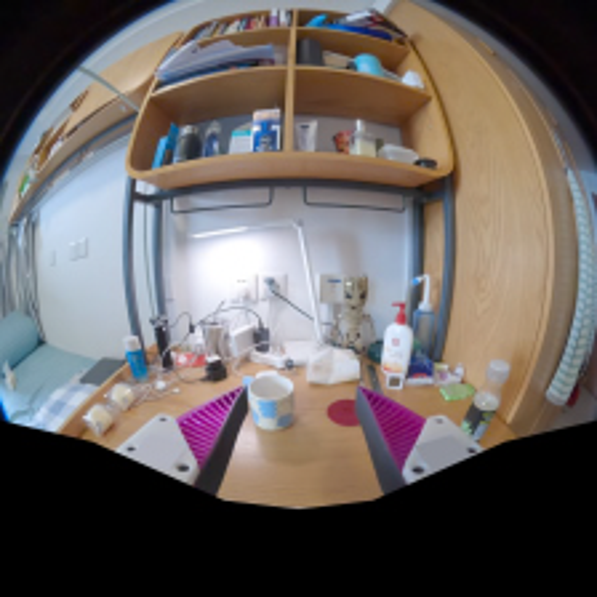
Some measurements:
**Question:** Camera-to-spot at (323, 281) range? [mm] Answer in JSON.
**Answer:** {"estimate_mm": 685}

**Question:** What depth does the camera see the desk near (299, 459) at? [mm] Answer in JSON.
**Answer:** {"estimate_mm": 313}

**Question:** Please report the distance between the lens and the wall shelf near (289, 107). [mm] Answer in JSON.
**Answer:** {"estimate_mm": 383}

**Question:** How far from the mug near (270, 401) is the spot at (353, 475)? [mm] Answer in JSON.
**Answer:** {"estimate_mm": 188}

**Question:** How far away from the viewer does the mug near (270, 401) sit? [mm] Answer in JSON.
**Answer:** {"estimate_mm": 360}

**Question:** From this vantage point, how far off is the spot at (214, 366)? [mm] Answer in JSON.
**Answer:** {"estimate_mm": 544}

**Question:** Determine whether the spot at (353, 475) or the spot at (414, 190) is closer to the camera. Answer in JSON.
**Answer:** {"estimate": "spot at (353, 475)"}

